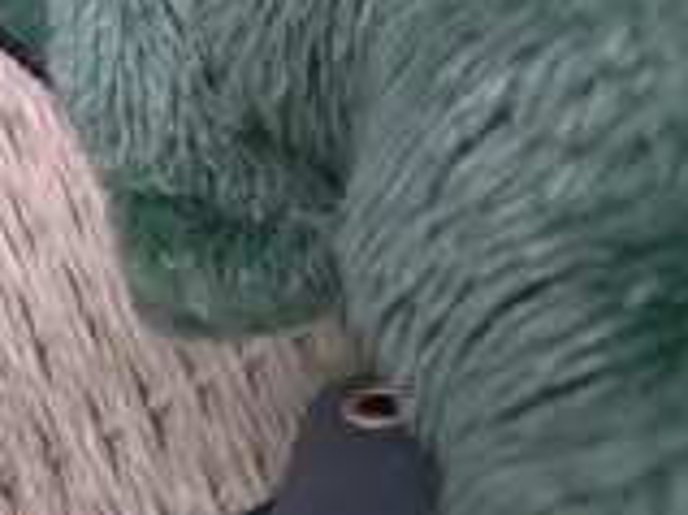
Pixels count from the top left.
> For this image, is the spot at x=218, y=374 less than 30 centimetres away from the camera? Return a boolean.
true
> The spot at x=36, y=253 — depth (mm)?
222 millimetres
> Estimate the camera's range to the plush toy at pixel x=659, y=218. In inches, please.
2.3 inches
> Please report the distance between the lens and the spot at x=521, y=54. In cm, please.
6.3 centimetres
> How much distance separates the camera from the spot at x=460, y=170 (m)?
0.066 metres
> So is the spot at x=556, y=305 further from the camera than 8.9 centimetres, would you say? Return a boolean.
false
